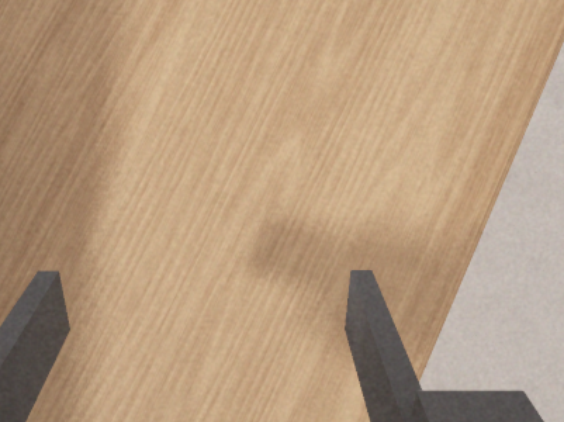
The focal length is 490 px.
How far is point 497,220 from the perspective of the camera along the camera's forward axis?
96.0 cm

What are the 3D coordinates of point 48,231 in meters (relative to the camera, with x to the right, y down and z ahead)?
(-0.078, 0.007, 0.156)

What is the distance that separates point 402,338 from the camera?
0.475ft

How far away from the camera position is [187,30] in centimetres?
16.2

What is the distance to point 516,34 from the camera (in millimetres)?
154

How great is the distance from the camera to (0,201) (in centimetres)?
15.9

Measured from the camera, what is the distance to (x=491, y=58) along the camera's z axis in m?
0.154

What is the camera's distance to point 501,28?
15.5cm

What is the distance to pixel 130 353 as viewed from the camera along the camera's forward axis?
5.88 inches

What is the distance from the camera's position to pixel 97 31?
0.541 ft
